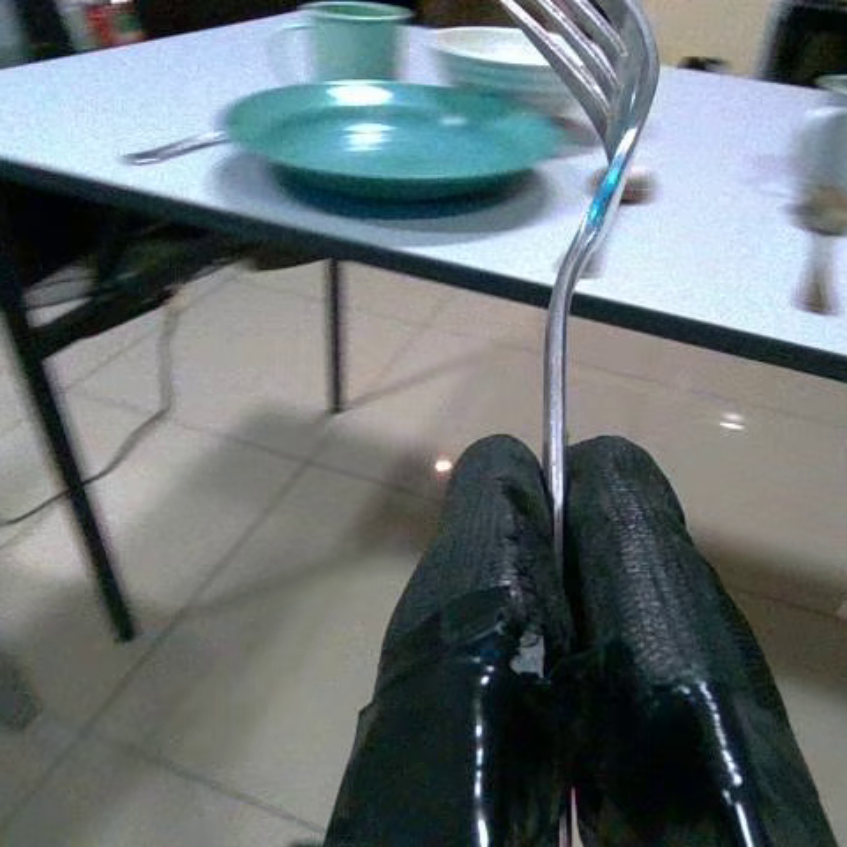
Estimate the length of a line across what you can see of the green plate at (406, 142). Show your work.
Real span ≈ 21.7 cm
Endpoints: (229, 129), (553, 153)
Span in the image = √((553 − 229)² + (153 − 129)²) = 325 px
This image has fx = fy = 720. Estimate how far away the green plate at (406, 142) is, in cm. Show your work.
Distance = focal length × real span ÷ span in the image = 720 × 21.7 ÷ 325 = 48.1 cm
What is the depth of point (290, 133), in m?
0.51
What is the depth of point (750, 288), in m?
0.41
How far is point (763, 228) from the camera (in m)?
0.49
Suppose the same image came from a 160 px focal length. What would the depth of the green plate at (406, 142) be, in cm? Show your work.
Distance = focal length × real span ÷ span in the image = 160 × 21.7 ÷ 325 = 10.7 cm
